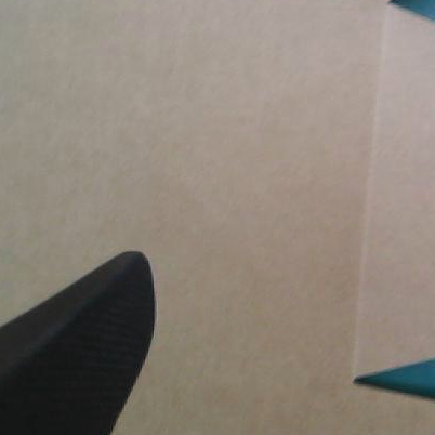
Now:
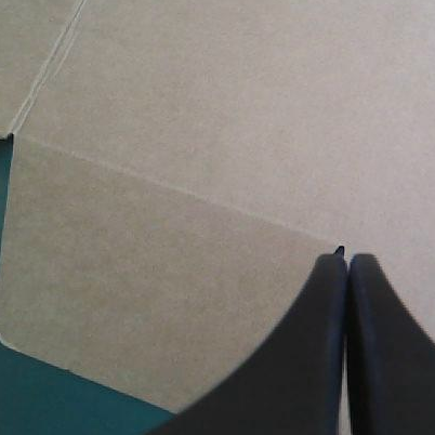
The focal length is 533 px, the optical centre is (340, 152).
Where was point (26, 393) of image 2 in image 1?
out of view
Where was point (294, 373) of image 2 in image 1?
on the gripper
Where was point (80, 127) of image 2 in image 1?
out of view
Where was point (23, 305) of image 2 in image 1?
out of view
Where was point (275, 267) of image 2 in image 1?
out of view
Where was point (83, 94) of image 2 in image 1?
out of view
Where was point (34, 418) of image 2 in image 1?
out of view
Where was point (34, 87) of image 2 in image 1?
out of view
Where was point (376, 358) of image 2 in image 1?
on the gripper
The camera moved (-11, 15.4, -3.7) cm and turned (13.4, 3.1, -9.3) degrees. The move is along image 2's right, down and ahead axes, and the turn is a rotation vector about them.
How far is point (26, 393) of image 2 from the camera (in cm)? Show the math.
Same point in image 1: out of view, so can't triangulate
Depth ≈ 25.0 cm
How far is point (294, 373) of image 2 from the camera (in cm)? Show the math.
Same point in image 1: it moves with the camera, so can't triangulate
Depth ≈ 7.3 cm
